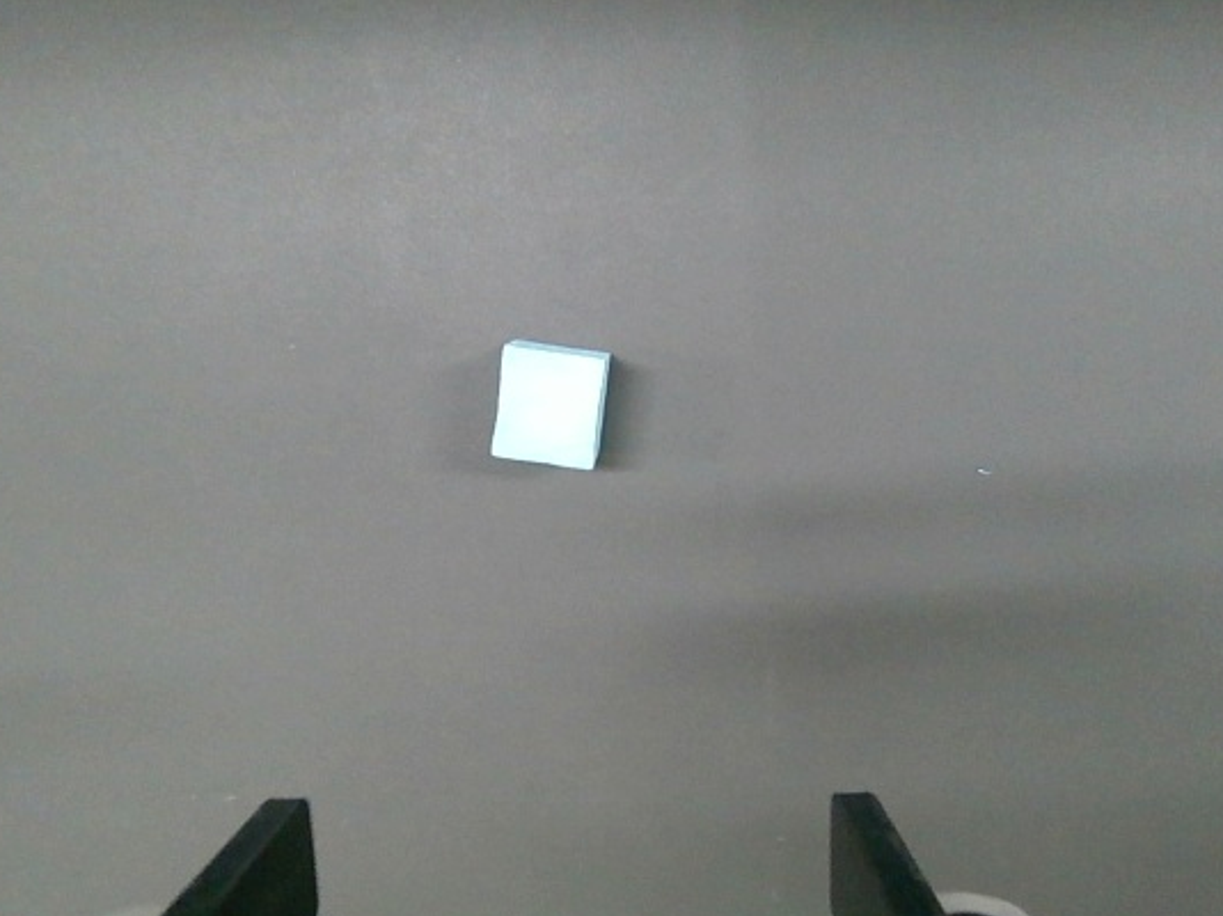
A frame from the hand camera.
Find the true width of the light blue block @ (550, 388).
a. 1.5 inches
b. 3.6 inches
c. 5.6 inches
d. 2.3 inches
d

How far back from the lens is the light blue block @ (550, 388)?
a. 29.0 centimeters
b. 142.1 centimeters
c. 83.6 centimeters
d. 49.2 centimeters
d

